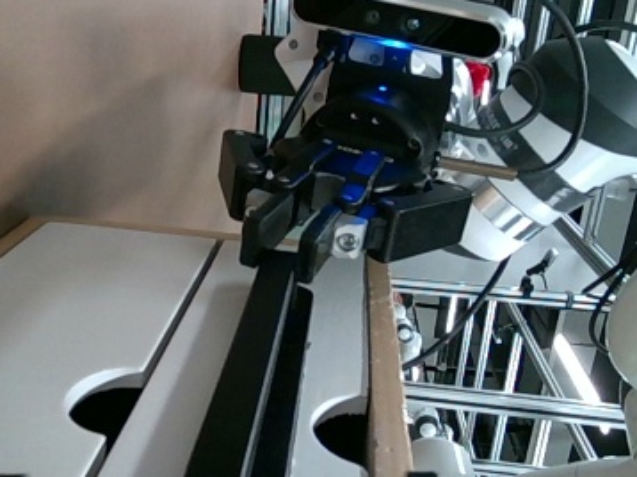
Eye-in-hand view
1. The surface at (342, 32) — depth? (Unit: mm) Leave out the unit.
361
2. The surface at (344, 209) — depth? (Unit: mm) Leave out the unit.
328
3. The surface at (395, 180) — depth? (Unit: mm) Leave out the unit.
351
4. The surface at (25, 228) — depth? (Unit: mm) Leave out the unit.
378
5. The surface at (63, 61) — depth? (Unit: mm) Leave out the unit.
421
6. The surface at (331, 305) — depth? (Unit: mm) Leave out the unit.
318
